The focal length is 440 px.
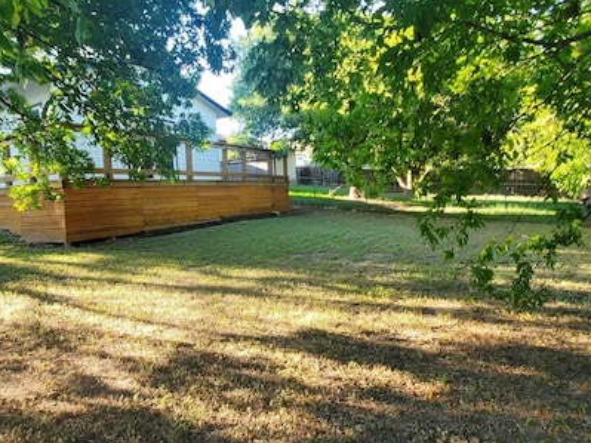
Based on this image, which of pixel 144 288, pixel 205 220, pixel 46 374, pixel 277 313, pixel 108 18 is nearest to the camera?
pixel 46 374

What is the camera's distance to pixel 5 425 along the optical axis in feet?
6.81

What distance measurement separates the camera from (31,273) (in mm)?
5298

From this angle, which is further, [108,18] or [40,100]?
[40,100]

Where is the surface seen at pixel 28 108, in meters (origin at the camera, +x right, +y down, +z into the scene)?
(-2.84, -1.20, 4.54)

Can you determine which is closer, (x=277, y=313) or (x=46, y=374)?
(x=46, y=374)

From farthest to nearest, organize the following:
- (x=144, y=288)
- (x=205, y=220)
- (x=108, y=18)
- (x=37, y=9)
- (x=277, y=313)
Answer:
(x=205, y=220) > (x=144, y=288) > (x=277, y=313) > (x=108, y=18) > (x=37, y=9)

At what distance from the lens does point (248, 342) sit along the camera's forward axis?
10.1ft

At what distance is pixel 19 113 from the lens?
14.4 feet

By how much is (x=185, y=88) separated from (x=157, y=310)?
210 centimetres

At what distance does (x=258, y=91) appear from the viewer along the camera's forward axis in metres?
3.99

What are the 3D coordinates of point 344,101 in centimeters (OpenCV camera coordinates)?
(37, -91, 331)

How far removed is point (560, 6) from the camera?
234 centimetres

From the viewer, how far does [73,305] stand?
3940mm

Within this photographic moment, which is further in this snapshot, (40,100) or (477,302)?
(40,100)

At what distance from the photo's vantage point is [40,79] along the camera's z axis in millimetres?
2831

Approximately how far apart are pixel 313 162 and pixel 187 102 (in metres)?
1.61

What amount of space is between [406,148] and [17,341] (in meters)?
3.01

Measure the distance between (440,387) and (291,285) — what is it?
2421 mm

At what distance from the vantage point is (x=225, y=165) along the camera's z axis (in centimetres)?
1116

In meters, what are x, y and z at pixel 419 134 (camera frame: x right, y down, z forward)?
(0.64, -0.45, 2.28)

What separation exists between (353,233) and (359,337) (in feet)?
19.8

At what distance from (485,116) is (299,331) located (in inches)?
77.8
